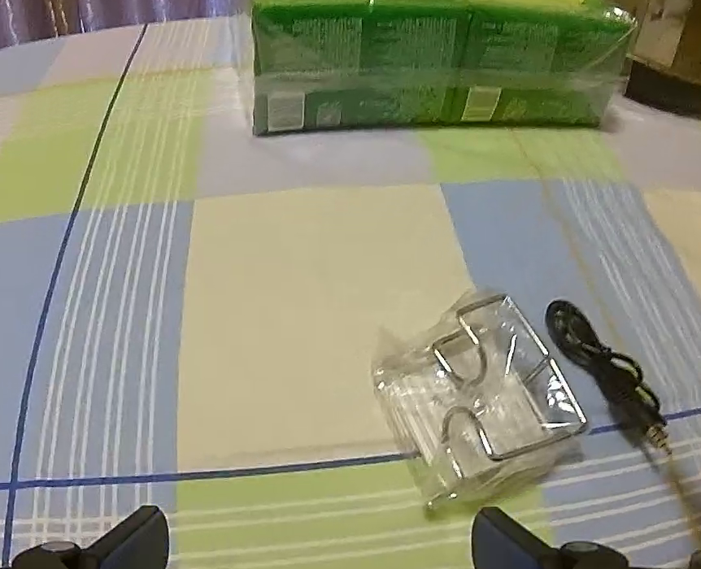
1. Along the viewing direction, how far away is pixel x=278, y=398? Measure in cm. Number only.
24.7
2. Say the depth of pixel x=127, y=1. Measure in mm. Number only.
1146
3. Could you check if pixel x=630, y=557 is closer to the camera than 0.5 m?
yes
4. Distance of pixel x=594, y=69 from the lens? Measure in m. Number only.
0.380
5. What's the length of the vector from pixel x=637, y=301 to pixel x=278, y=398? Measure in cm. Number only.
20.0
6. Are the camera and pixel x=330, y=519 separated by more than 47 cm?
no
